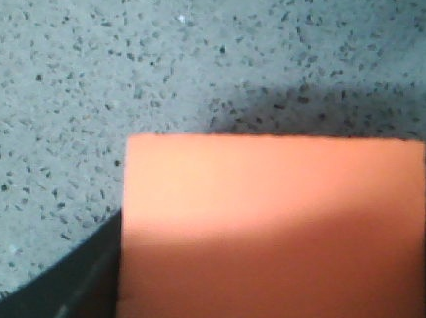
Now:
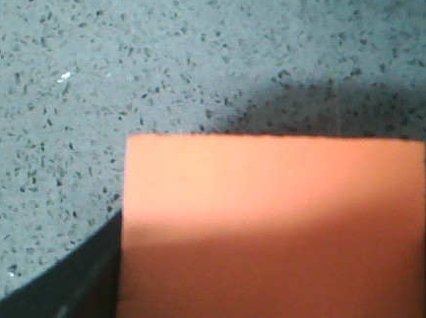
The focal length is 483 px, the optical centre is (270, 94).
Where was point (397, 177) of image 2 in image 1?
moved
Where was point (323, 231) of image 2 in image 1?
moved
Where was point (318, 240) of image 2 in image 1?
moved
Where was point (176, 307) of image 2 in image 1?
on the gripper
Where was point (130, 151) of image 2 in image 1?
moved
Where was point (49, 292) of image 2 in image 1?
on the gripper
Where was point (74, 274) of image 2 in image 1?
on the gripper
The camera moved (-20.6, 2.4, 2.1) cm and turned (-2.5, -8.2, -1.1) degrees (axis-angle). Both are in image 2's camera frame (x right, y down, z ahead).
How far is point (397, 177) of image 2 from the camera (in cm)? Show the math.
In image 1: it moved, so can't triangulate
Depth by eye ~ 9.2 cm
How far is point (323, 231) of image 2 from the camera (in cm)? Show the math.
In image 1: it moved, so can't triangulate
Depth by eye ~ 8.9 cm
